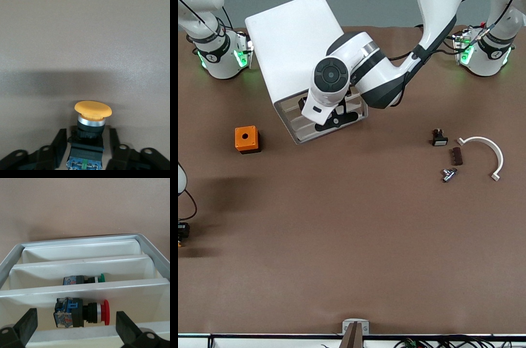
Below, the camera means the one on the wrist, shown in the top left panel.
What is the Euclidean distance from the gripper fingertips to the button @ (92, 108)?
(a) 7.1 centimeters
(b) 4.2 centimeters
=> b
